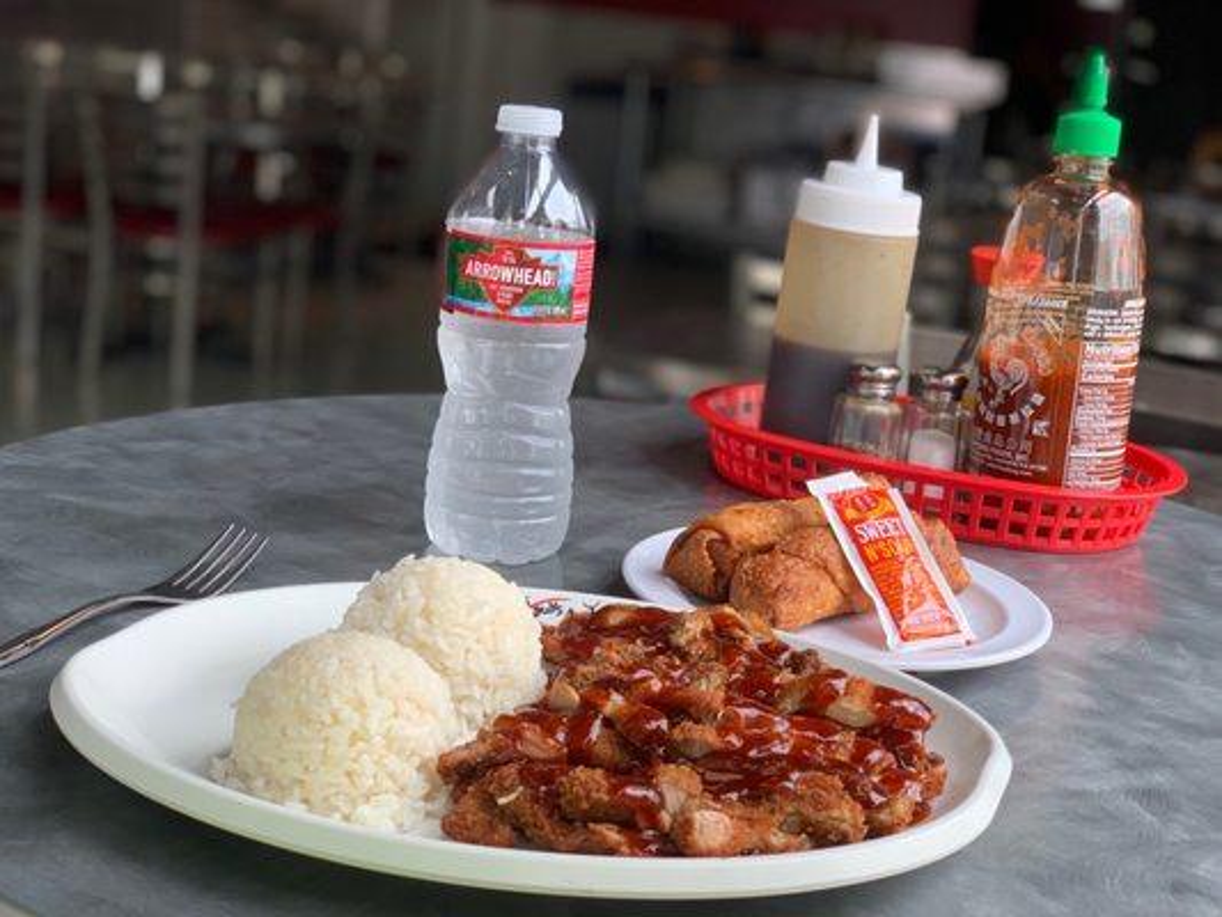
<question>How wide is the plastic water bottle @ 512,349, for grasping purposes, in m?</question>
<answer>0.07</answer>
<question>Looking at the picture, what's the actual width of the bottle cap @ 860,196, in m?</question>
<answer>0.06</answer>
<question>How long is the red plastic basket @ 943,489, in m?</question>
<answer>0.21</answer>
